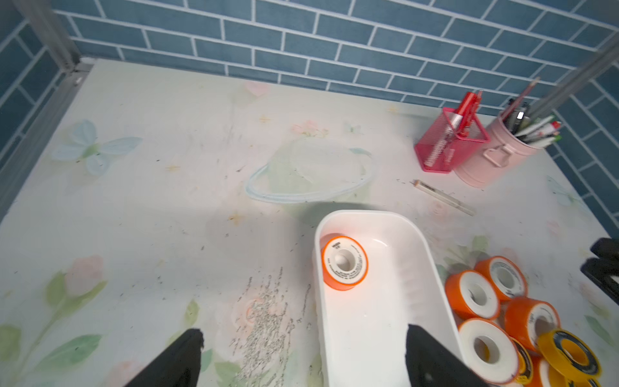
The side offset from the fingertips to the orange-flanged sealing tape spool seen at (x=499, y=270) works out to 34.2 cm to the right.
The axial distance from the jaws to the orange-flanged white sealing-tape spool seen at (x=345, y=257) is 19.8 cm.
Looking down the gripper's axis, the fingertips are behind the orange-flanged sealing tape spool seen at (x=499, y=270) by 22.5 cm.
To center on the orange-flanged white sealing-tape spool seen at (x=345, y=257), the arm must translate right.
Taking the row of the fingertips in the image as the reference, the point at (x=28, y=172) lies above it.
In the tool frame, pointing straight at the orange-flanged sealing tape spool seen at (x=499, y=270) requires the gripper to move down.
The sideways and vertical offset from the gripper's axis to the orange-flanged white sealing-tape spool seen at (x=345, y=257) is 6.4 cm to the right and 12.6 cm down.
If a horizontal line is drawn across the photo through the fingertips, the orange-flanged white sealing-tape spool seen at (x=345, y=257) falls above it.
